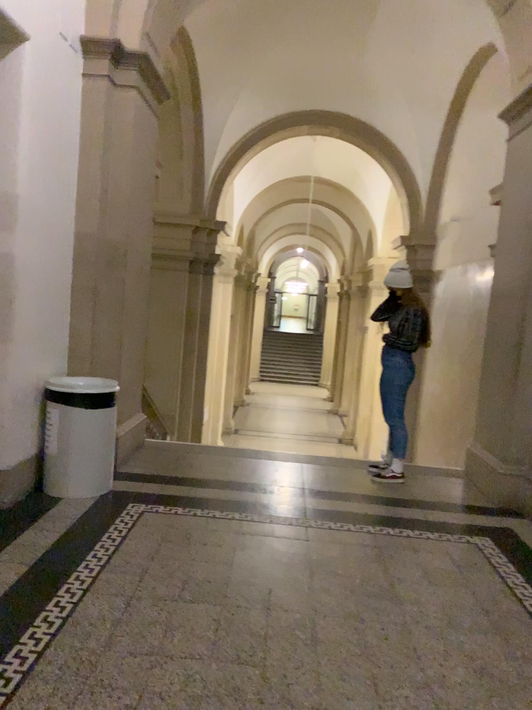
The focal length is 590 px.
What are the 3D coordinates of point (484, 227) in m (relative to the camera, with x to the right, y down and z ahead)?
(1.82, -0.99, 4.86)

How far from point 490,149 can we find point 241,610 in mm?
4138

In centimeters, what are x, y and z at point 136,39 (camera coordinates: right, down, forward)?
(-96, -228, 434)

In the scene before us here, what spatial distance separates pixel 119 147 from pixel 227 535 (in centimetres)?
285

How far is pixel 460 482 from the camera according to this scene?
183 inches

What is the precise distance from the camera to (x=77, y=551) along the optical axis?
9.66 ft

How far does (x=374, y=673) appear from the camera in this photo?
2.15 meters

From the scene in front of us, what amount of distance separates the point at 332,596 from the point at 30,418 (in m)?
2.20

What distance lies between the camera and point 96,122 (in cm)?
413

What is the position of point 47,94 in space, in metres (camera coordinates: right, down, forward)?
(-1.34, -1.55, 3.61)

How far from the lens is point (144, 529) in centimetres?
328

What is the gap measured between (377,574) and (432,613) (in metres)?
0.39

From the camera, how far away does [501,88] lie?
15.6 feet

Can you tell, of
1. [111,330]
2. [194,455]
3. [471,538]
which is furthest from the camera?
[194,455]

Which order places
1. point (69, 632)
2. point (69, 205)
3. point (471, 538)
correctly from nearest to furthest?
point (69, 632) → point (471, 538) → point (69, 205)

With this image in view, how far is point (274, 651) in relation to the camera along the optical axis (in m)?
2.24

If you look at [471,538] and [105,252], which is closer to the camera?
[471,538]

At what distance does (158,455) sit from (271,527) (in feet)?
5.17

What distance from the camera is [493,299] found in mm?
4617

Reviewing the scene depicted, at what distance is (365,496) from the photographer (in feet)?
13.7

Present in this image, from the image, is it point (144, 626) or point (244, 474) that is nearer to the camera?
point (144, 626)

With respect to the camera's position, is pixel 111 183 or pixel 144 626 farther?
pixel 111 183

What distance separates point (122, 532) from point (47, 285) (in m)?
1.67
